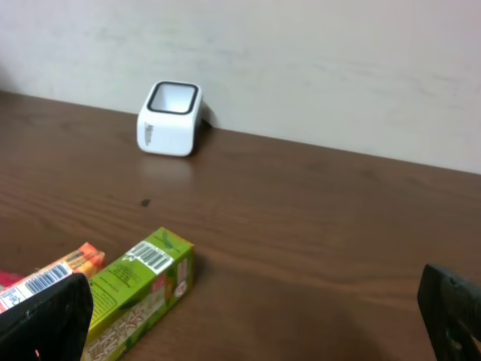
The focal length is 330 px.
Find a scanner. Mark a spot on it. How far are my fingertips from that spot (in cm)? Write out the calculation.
Where the fingertips would meet: at (247, 298), depth ≈ 9.5 cm
Scanner: at (169, 119), depth ≈ 47.5 cm
Forward = object depth - fingertip depth = 47.5 - 9.5 = 38.0 cm
Right of the fingertips ≈ -11.5 cm
Down from the fingertips ≈ -12.2 cm
Total distance = sqrt(forward^2 + right^2 + down^2) = sqrt(38.0^2 + (-11.5)^2 + (-12.2)^2) = 41.5 cm
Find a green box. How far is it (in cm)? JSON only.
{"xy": [136, 292], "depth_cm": 21.7}
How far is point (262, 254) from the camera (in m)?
0.341
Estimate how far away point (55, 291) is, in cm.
7.9
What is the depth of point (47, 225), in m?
0.348
